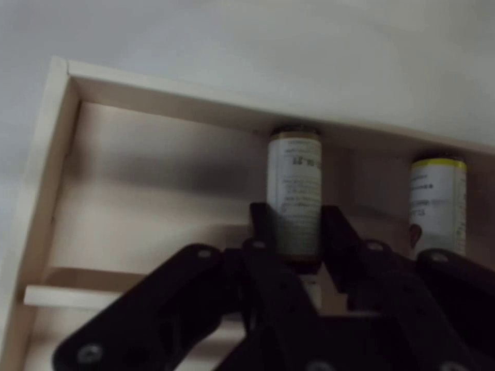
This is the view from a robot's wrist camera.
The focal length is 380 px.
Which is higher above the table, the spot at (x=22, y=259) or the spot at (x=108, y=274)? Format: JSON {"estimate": "spot at (x=22, y=259)"}
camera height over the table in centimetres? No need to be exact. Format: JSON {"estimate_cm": 17}
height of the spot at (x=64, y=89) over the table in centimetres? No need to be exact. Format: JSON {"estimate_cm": 2}
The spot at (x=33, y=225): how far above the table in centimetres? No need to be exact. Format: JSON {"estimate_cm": 2}
